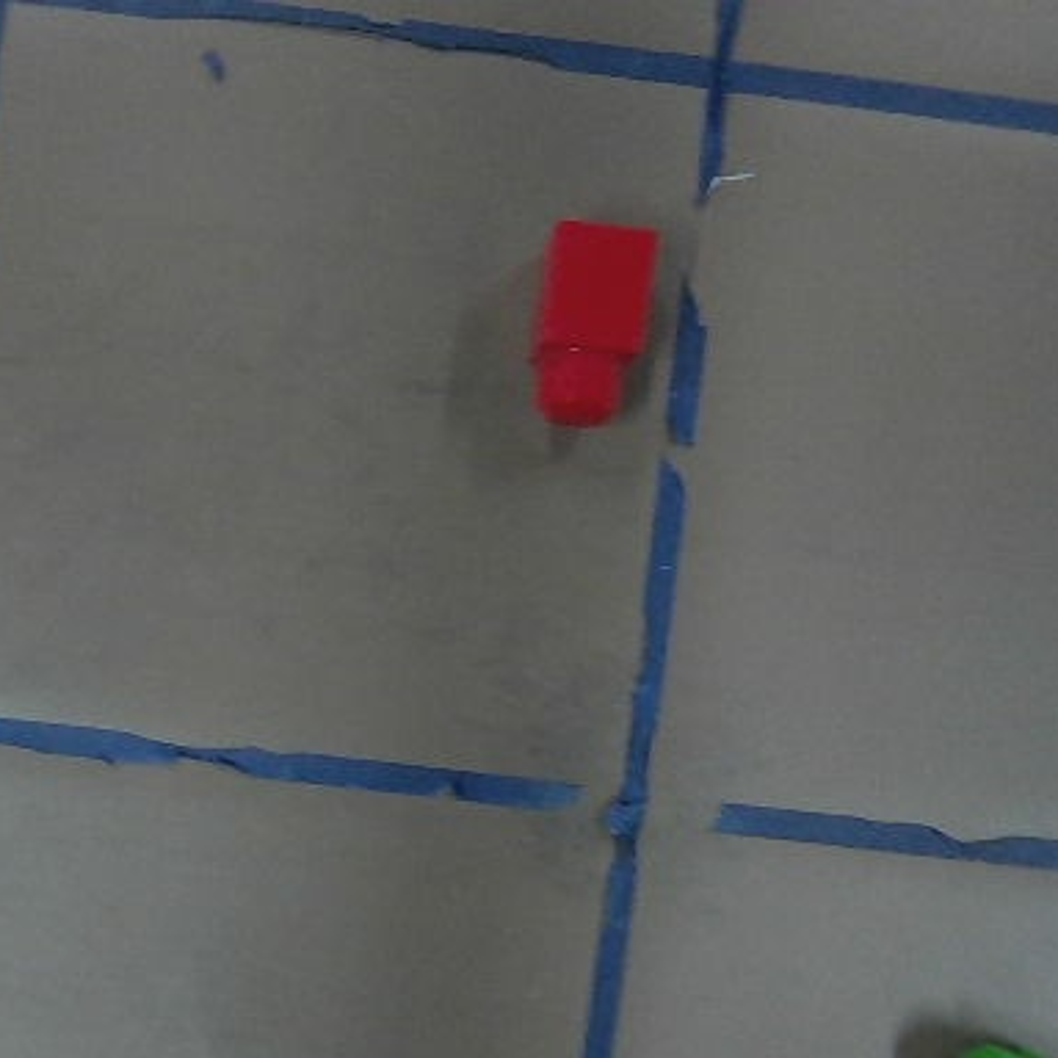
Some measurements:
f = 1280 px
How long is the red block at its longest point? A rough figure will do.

60 millimeters.

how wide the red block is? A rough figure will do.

33 millimeters.

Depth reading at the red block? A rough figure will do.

386 millimeters.

